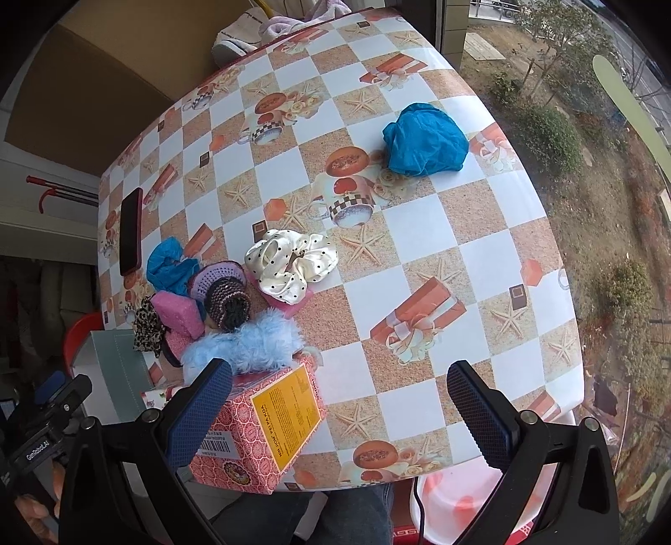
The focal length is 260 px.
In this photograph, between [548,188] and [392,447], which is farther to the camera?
[548,188]

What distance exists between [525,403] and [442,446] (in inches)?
4.40

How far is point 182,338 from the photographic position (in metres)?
0.290

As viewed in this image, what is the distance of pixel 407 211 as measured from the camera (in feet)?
0.878

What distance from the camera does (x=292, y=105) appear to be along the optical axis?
0.305 metres

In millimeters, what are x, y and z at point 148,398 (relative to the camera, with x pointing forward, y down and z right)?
(269, 159, -270)

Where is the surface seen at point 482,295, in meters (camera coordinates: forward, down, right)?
(0.245, 0.010, 0.154)

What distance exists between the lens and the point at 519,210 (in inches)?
9.24

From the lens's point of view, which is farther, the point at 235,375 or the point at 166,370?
the point at 166,370

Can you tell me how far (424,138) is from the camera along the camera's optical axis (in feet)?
0.696

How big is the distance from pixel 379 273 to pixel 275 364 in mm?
141

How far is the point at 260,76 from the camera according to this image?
0.319 m

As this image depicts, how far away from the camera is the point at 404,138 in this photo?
214 mm

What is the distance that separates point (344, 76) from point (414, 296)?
1.078 ft

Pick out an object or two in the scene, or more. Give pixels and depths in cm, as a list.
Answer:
- red carton (260,432): 15.5 cm
- white dotted scrunchie (293,263): 24.3 cm

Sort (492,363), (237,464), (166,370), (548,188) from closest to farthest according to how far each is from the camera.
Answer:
(237,464) < (492,363) < (166,370) < (548,188)

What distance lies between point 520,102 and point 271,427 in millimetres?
1534

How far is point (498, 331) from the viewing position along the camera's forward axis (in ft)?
0.782
